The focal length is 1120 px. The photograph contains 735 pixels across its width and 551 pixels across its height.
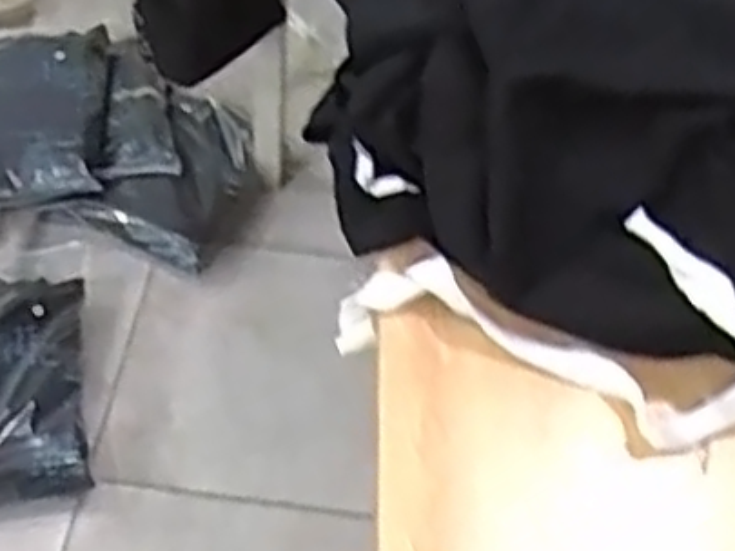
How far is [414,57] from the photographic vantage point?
70.3 cm

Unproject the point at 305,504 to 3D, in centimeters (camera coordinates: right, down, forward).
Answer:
(-7.5, 27.9, 137.6)

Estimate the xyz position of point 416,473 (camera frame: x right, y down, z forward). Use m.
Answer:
(0.024, 0.099, 0.565)

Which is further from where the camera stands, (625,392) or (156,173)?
(156,173)

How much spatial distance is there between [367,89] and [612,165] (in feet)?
0.570

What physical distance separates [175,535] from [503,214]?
0.832m

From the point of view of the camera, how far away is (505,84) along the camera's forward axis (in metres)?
0.616

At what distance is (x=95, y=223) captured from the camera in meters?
1.546

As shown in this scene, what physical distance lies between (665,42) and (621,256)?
0.402 feet

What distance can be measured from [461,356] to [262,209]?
1059 mm

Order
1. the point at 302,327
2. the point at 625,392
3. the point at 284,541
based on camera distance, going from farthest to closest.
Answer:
the point at 302,327 > the point at 284,541 > the point at 625,392

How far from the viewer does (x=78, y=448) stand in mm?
1321

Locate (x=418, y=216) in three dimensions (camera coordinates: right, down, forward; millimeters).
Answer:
(30, -35, 658)

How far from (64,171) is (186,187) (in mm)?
166

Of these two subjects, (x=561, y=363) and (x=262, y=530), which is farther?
(x=262, y=530)

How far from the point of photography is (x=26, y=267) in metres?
1.490

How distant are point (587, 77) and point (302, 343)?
3.036ft

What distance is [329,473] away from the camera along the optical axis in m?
1.391

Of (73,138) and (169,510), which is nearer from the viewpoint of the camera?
(169,510)

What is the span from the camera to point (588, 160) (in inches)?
24.22

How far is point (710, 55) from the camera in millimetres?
618

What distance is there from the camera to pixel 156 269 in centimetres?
153.8

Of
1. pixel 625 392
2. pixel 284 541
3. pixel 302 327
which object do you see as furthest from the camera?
pixel 302 327
